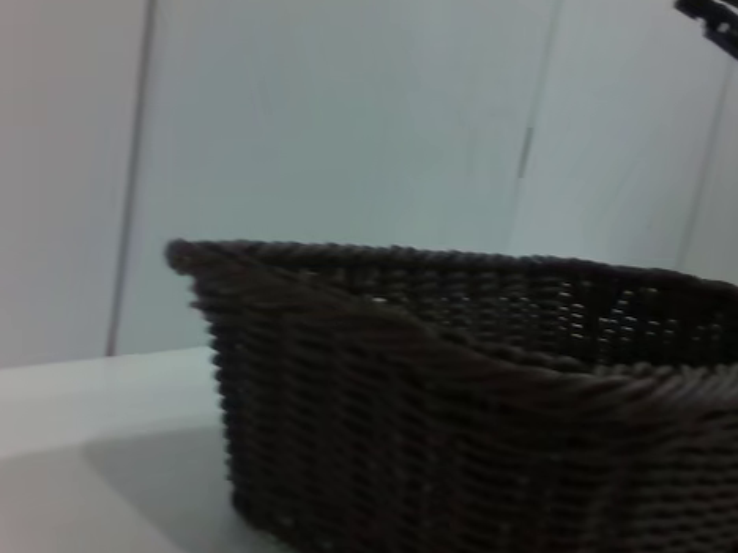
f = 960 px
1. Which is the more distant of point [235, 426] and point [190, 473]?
Point [190, 473].
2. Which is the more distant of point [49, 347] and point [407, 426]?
Point [49, 347].
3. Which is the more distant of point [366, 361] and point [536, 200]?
Point [536, 200].
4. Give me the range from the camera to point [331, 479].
13.1 inches.
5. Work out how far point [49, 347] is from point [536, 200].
18.9 inches.
